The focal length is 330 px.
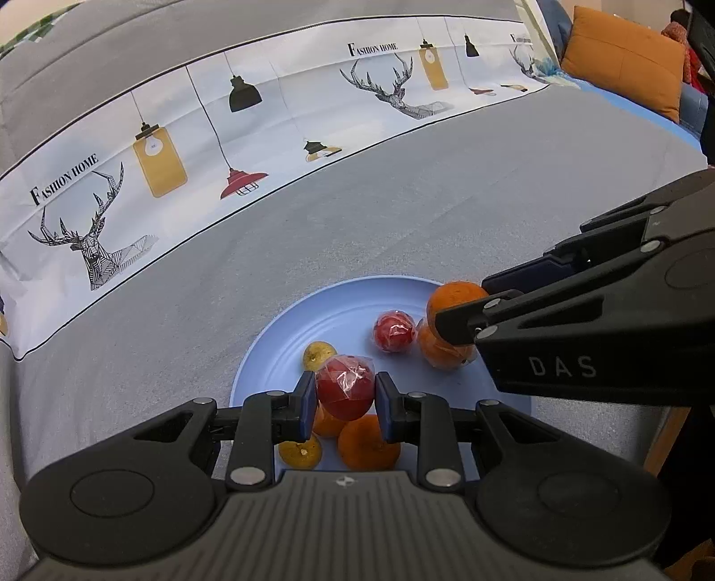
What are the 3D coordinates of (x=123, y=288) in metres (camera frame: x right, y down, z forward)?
(-0.267, -0.015, 0.332)

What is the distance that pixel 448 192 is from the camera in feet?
1.03

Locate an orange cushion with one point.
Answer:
[626, 58]

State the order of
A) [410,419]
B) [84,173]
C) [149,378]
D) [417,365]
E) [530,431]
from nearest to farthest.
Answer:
1. [530,431]
2. [410,419]
3. [417,365]
4. [149,378]
5. [84,173]

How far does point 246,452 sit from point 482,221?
0.877 ft

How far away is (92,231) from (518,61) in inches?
41.93

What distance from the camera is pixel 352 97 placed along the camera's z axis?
51.6 centimetres

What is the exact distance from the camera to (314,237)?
0.31 m

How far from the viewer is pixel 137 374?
23.1 cm

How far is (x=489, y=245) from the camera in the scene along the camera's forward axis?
247mm

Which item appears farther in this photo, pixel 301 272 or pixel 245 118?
pixel 245 118

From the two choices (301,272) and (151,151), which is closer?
(301,272)

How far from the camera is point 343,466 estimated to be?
0.512 ft

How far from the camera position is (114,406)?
210mm

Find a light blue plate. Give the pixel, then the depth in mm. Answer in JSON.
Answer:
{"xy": [286, 339], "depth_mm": 210}

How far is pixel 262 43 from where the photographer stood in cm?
41.9

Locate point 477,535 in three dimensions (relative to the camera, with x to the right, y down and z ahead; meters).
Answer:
(0.022, 0.040, 0.044)

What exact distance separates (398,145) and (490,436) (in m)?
0.43

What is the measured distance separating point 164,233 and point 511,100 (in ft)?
2.19
